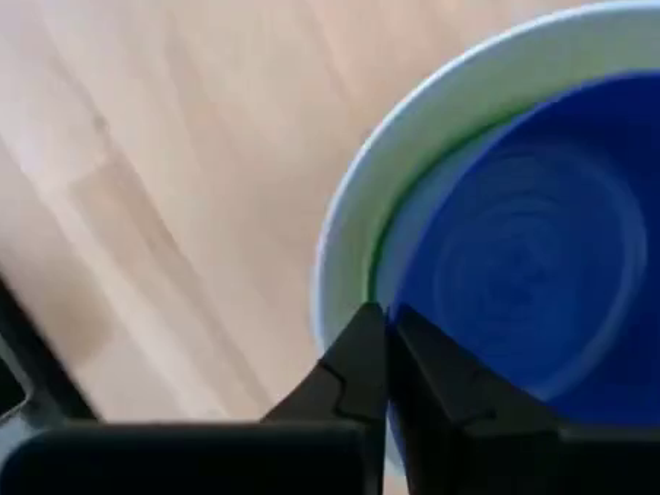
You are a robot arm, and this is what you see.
Farther one, the dark blue bowl at (x=581, y=248) or the point at (x=288, y=210)? Answer: the point at (x=288, y=210)
Okay, the point at (x=75, y=413) versus the point at (x=48, y=142): which one's closer to the camera? Answer: the point at (x=48, y=142)
Compute the depth of the point at (x=232, y=224) in camera coordinates. In inches, please. No need to be exact. Answer: around 8 inches
